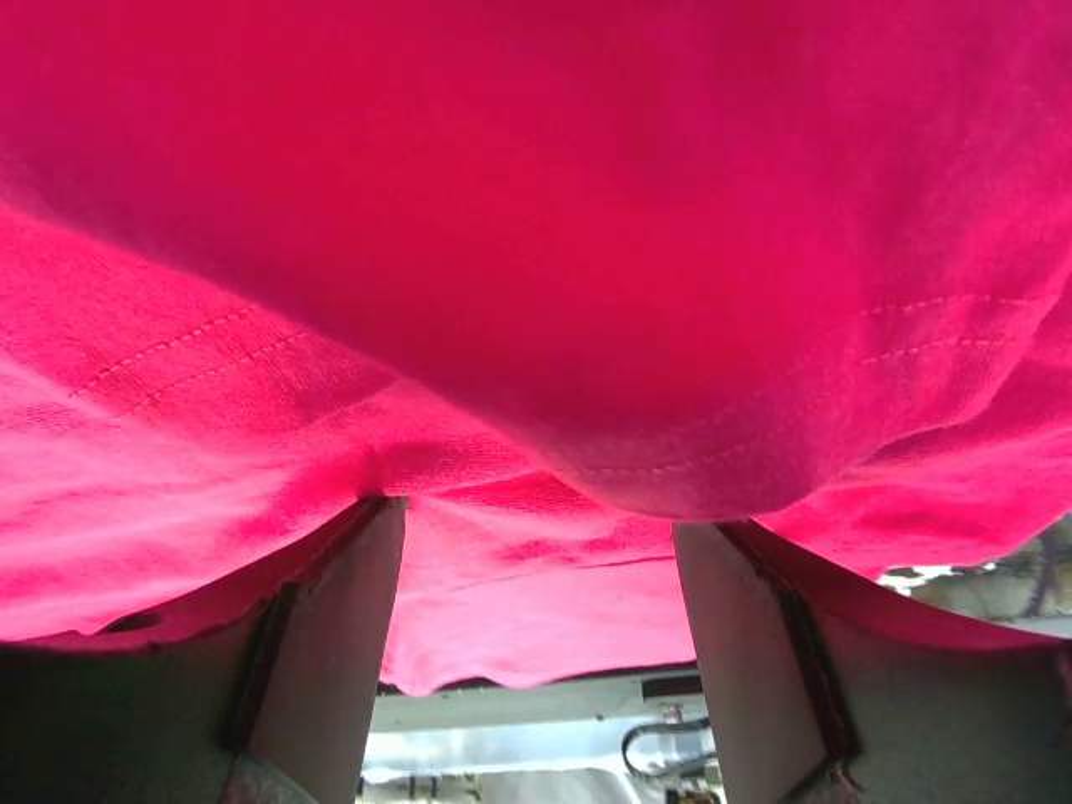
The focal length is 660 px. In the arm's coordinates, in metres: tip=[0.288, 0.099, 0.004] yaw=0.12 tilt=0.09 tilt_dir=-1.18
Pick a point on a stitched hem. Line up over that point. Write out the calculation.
Stitched hem: pixel (670, 481)
Spot straight below the gripper: (534, 494)
Offset right in the image ≈ 0.021 m
Offset up in the image ≈ 0.047 m
Image right, in the arm's axes = (cos(yaw), sin(yaw)) = (cos(0.12), sin(0.12)) = (0.993, 0.120)
Image up, in the arm's axes = (-sin(yaw), cos(yaw)) = (-0.120, 0.993)
Move = offset right · image right + offset up · image up = 0.021 · (0.993, 0.120) + 0.047 · (-0.120, 0.993) = (0.015, 0.049) m
New position = tip + move = (0.288, 0.099) + (0.015, 0.049) = (0.303, 0.148) m
Length of the move = √(0.015² + 0.049²) = 0.051 m
Lined up already (within 0.02 m)? 0.051 ≥ 0.02, so no
